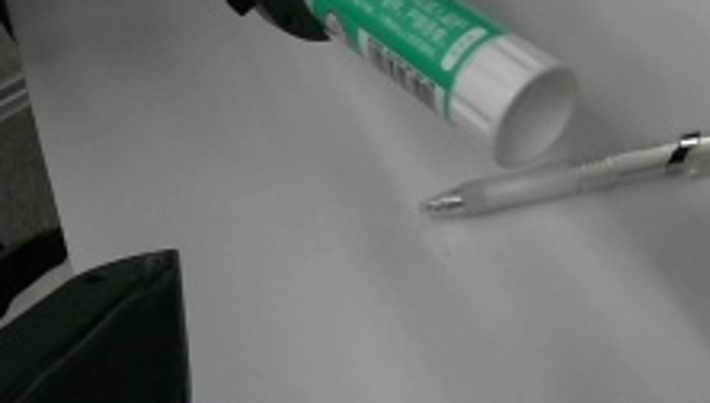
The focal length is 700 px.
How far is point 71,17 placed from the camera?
35.6cm

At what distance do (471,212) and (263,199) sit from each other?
0.082m

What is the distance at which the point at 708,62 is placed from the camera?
234mm

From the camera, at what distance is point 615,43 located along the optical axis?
24.9cm

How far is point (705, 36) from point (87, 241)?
0.249 metres

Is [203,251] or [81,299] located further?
[203,251]

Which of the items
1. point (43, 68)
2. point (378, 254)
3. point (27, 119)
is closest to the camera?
point (378, 254)

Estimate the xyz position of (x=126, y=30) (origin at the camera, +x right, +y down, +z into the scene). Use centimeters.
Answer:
(-10.4, -7.9, 34.0)

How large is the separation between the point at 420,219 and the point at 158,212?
0.108m

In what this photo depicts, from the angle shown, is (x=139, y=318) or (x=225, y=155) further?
(x=225, y=155)

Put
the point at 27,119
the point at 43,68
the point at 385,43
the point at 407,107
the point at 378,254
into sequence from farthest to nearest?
the point at 27,119, the point at 43,68, the point at 407,107, the point at 378,254, the point at 385,43

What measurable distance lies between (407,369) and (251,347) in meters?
0.057

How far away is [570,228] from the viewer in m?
0.224

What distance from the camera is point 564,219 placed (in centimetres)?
22.7

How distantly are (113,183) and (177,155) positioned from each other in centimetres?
3.0

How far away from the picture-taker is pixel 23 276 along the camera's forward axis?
49.2 centimetres

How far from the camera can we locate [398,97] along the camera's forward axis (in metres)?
0.271

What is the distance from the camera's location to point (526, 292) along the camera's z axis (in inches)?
8.67

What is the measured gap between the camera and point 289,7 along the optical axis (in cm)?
18.3

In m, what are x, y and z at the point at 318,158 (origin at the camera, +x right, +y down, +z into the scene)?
(-0.013, -0.016, 0.271)

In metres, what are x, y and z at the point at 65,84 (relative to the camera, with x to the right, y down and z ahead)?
(-0.130, -0.053, 0.337)

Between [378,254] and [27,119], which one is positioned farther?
[27,119]

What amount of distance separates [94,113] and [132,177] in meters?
0.044
